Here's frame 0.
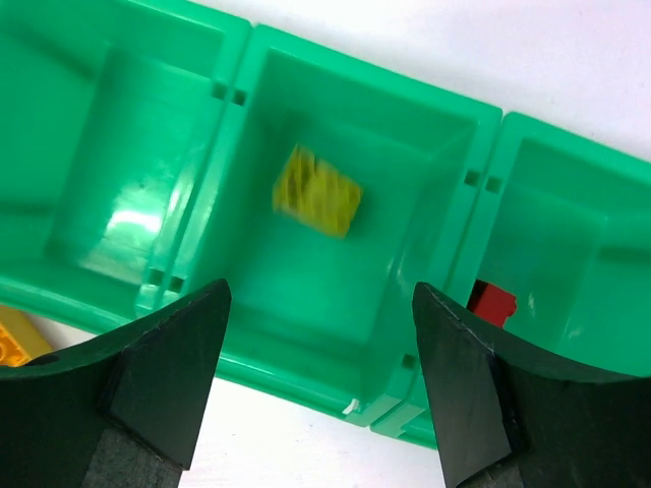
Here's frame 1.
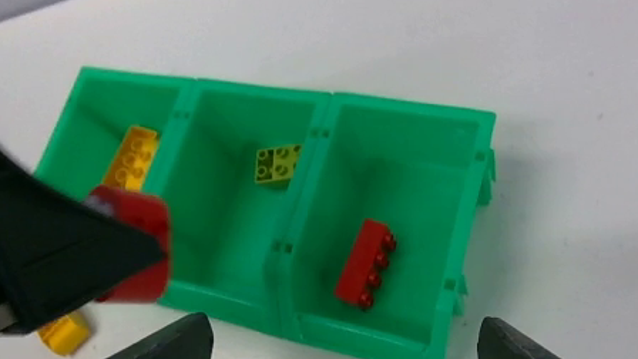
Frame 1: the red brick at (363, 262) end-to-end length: 2.5 inches
